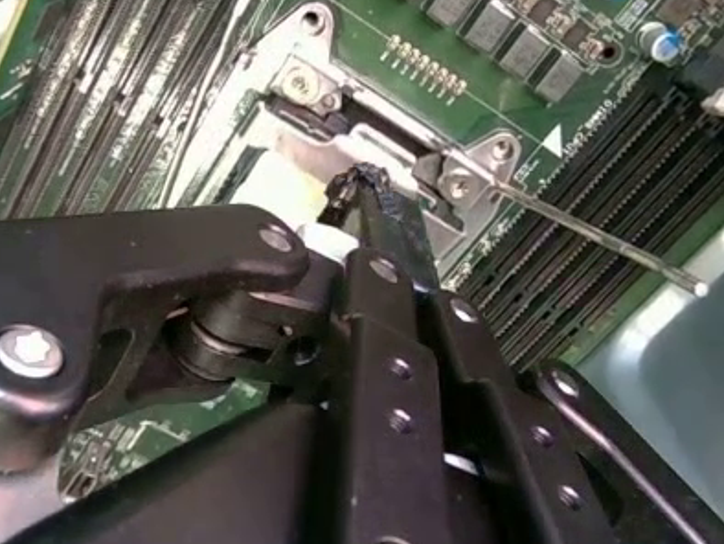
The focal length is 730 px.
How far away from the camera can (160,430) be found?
230 millimetres

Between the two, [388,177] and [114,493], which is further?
[388,177]

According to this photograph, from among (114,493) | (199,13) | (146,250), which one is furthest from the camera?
(199,13)

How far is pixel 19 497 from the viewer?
2.68 inches

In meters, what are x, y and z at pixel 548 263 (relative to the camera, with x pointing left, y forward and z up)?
(-0.050, 0.199, 0.002)

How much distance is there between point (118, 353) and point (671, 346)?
0.509 feet

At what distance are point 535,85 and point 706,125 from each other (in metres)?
0.04

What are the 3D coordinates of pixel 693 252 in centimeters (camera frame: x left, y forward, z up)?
(-9.0, 20.4, 0.5)

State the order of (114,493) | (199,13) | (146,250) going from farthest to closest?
(199,13)
(146,250)
(114,493)

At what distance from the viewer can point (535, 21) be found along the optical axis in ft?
0.55

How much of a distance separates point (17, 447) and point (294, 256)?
0.186 feet

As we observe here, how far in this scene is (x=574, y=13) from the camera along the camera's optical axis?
0.17m

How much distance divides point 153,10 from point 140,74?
15mm

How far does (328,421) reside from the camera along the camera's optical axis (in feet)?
0.28

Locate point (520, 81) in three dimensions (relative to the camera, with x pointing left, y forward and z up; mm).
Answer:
(-38, 175, 45)

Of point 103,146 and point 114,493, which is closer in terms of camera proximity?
point 114,493

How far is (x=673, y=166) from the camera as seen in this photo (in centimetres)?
18.5

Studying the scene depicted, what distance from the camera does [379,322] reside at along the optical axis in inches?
4.21

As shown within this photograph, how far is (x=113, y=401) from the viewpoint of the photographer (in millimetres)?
99

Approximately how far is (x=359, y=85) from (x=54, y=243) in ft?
0.33

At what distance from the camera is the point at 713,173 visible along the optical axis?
187 mm

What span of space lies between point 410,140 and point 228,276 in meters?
0.09

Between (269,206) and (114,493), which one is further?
(269,206)
